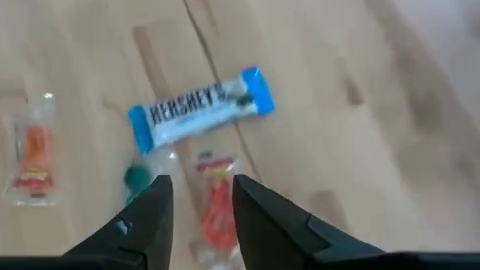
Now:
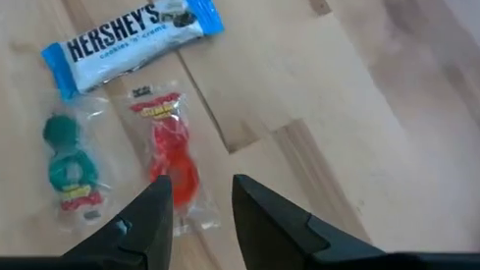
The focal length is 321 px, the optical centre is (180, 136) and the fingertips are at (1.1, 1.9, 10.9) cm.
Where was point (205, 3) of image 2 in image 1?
[261, 87]
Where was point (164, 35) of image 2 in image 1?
[227, 112]
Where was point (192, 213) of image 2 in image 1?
[234, 258]
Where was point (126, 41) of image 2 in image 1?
[196, 113]
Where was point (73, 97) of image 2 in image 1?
[150, 153]
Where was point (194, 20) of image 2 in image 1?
[252, 102]
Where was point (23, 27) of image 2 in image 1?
[113, 90]
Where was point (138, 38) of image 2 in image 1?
[206, 112]
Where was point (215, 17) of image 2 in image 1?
[268, 99]
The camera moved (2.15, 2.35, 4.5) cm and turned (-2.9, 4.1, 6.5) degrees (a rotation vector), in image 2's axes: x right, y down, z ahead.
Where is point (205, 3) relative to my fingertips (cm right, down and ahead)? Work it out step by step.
In image 1: (261, 87)
Lens distortion: small
Corrected for the turn = (261, 87) rotated by (2.9, -4.1, -6.5) degrees = (231, 64)
Parallax in y = 64 - 3 = 61 px
Pixels from centre = 64 - 136 = -72 px
Depth = (focal length * move down - pixels from centre * move ahead) / parallax = (321 * 2.35 - (-72) * 4.5) / 61 = (754.35 - (-324)) / 61 = 1078.35 / 61 = 17.7 cm
Right of the camera = (x - centre x) * depth / focal length = (205 - 180) * 17.7 / 321 = 1.4 cm
Down from the camera = (y - centre y) * depth / focal length = (3 - 136) * 17.7 / 321 = -7.3 cm
Offset = (right, down, depth) - fingertips = (1.4, -7.3, 17.7) - (1.1, 1.9, 10.9) = (0.3, -9.2, 6.8) cm
Between the fingers? no
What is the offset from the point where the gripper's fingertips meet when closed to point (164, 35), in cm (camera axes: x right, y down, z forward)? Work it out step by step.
In image 1: (227, 112)
Lens distortion: small
Corrected for the turn = (227, 112) rotated by (2.9, -4.1, -6.5) degrees = (200, 92)
Parallax in y = 92 - 35 = 57 px
Pixels from centre = 92 - 136 = -44 px
Depth = (focal length * move down - pixels from centre * move ahead) / parallax = (321 * 2.35 - (-44) * 4.5) / 57 = (754.35 - (-198)) / 57 = 952.35 / 57 = 16.7 cm
Right of the camera = (x - centre x) * depth / focal length = (164 - 180) * 16.7 / 321 = -0.8 cm
Down from the camera = (y - centre y) * depth / focal length = (35 - 136) * 16.7 / 321 = -5.3 cm
Offset = (right, down, depth) - fingertips = (-0.8, -5.3, 16.7) - (1.1, 1.9, 10.9) = (-1.9, -7.2, 5.8) cm
Between the fingers? no
